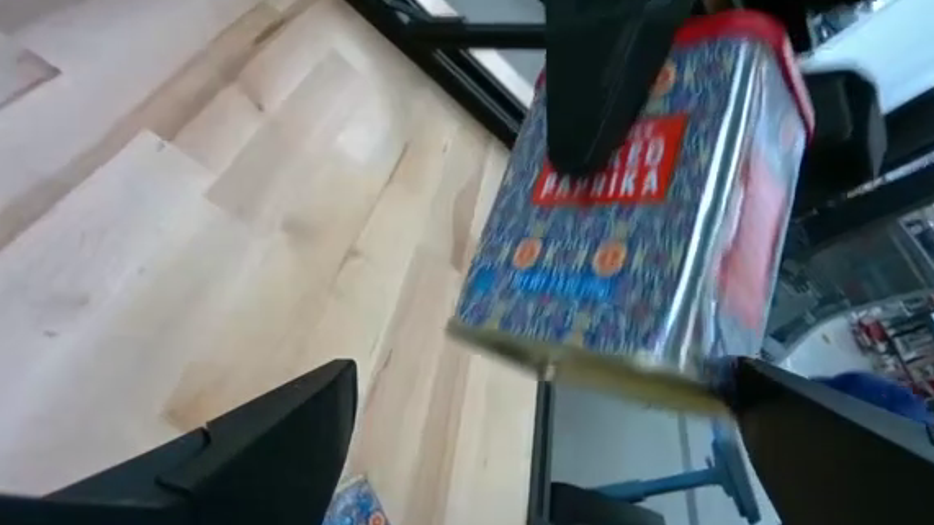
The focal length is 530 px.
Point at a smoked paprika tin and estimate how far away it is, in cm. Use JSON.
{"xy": [622, 272], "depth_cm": 10.1}
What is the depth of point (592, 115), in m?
0.111
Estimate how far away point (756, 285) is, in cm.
10.9
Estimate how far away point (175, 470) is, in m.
0.062
